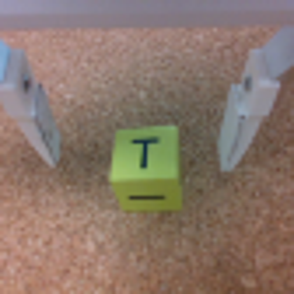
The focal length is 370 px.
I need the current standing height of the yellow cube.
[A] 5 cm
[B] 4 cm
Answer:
[B] 4 cm
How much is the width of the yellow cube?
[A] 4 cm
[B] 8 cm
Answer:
[A] 4 cm
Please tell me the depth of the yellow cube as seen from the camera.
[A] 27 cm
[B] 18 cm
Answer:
[B] 18 cm
